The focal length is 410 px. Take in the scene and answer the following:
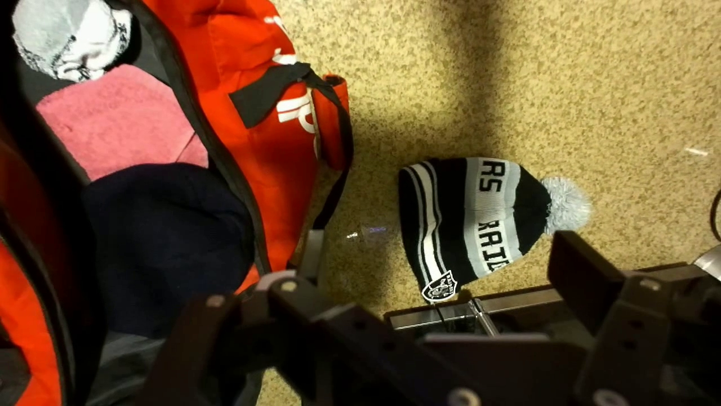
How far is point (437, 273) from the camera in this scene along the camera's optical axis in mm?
576

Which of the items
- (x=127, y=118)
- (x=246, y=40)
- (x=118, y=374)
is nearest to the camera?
(x=246, y=40)

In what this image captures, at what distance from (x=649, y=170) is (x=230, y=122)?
58.3 centimetres

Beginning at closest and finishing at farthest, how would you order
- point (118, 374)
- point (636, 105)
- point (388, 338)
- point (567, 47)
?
1. point (388, 338)
2. point (118, 374)
3. point (567, 47)
4. point (636, 105)

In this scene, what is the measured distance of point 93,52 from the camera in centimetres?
37.5

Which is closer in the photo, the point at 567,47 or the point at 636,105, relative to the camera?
the point at 567,47

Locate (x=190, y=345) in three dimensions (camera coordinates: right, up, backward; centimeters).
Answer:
(-3.8, -3.1, -9.1)

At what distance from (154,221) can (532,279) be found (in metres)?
0.533

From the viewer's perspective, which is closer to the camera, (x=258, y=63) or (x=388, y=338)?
(x=388, y=338)

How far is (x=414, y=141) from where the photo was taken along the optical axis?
1.721 feet

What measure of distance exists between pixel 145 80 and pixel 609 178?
60.2 cm

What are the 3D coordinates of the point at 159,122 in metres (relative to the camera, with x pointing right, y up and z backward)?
(-0.202, 0.081, -0.410)

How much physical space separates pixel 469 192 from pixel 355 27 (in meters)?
0.246

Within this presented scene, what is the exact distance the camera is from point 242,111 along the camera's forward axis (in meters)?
0.373

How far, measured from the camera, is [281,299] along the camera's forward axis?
109 millimetres

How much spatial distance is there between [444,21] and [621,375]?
0.462 meters

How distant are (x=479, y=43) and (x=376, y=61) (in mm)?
123

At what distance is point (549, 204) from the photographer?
537mm

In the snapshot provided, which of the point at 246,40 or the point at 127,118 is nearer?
the point at 246,40

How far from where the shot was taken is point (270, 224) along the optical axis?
1.484 ft

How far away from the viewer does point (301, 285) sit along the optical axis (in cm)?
11.7

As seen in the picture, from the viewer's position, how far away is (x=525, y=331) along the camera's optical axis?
0.566 m

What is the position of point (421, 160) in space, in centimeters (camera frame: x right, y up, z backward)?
(7.5, 5.6, -53.7)
